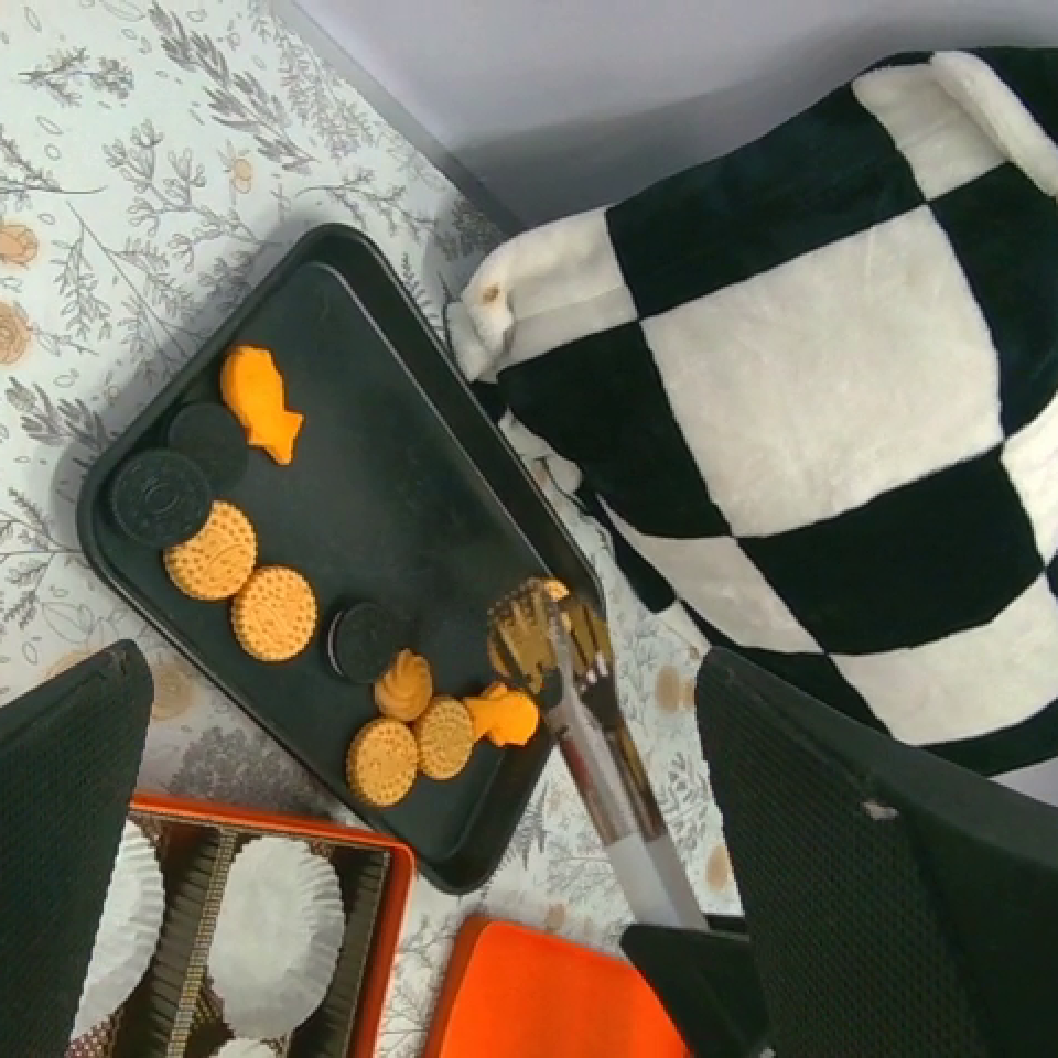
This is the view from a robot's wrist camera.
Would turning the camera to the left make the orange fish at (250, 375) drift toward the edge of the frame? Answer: no
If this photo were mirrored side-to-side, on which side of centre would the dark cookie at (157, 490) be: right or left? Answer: right
